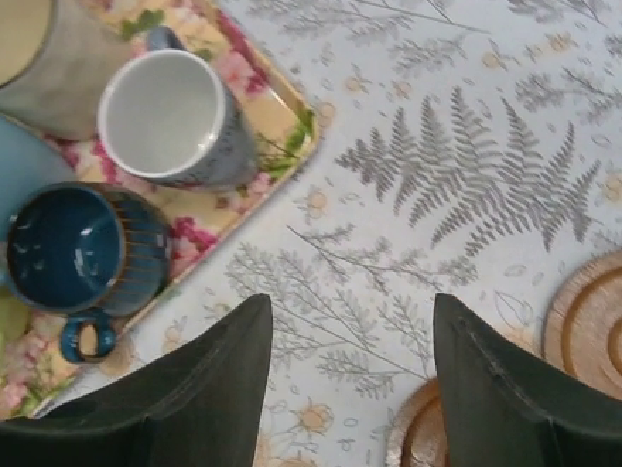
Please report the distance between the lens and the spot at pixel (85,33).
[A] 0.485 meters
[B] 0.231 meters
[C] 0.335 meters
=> [C]
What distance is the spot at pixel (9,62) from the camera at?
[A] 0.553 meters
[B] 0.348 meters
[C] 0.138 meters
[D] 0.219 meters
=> [B]
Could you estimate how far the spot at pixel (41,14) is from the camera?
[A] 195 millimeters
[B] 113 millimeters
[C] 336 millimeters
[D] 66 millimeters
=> [C]
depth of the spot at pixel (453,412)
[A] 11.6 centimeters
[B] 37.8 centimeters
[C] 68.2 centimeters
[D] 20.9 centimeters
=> [A]
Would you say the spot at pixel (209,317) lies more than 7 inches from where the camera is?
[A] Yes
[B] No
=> [A]
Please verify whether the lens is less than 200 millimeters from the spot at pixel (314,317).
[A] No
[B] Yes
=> [A]
